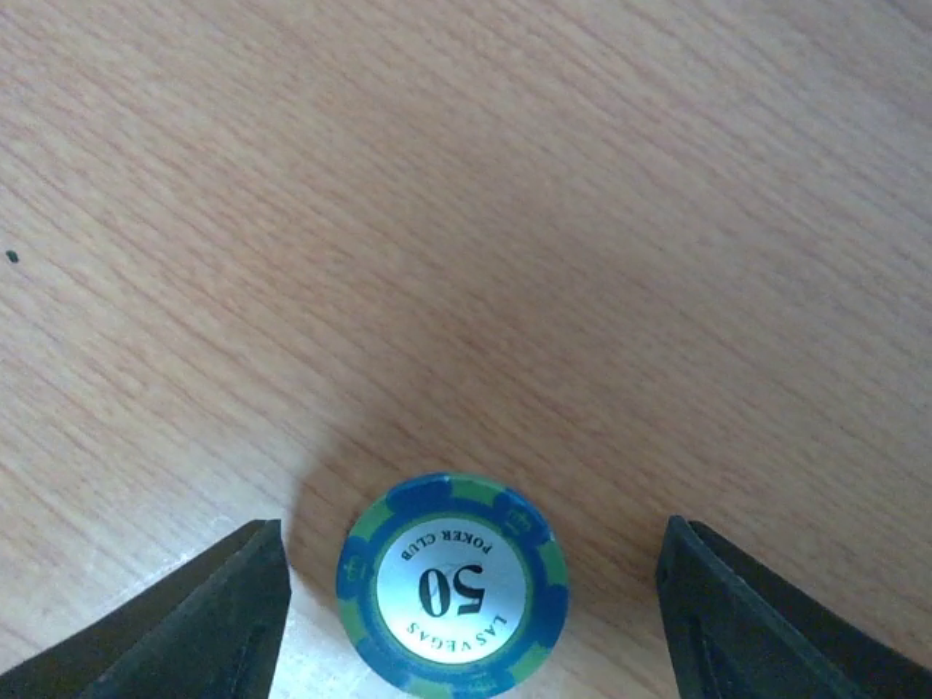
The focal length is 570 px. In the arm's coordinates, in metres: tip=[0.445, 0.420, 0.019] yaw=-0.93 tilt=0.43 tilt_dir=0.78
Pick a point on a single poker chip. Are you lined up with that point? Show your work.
Single poker chip: pixel (453, 584)
Where the gripper would land: (472, 550)
Gap right in the image ≈ -0.003 m
Gap up in the image ≈ -0.005 m
Image right, in the arm's axes = (cos(yaw), sin(yaw)) = (cos(-0.93), sin(-0.93)) = (0.598, -0.802)
Image up, in the arm's axes = (-sin(yaw), cos(yaw)) = (0.802, 0.598)
Move = gap right * image right + gap up * image up = -0.003 * (0.598, -0.802) + (-0.005) * (0.802, 0.598) = (-0.006, -0.001) m
Target = tip + move = (0.445, 0.420) + (-0.006, -0.001) = (0.439, 0.419) m
Distance to move = sqrt((-0.006)^2 + (-0.001)^2) = 0.006 m
Lined up (within 0.02 m)? 0.006 < 0.02, so yes
